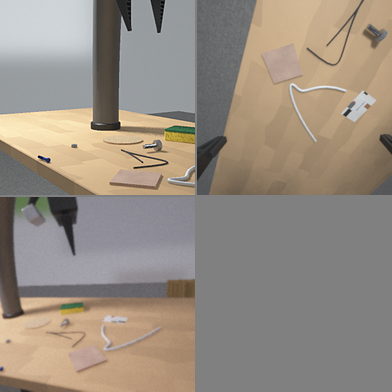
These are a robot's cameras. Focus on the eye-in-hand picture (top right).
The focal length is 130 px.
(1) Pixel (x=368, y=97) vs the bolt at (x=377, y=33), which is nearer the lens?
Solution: The bolt at (x=377, y=33).
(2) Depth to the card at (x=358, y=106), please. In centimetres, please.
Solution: 35.6 centimeters.
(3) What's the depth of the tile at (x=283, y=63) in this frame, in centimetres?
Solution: 30.4 centimeters.
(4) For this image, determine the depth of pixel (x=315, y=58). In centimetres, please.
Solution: 30.1 centimeters.
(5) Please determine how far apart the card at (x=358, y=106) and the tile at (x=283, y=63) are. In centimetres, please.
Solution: 23.3 centimeters.
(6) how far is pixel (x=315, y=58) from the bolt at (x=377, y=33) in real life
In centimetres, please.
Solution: 13.6 centimeters.
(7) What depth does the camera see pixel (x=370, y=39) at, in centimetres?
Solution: 28.2 centimeters.
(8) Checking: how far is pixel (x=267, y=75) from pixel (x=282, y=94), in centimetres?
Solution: 5.9 centimeters.
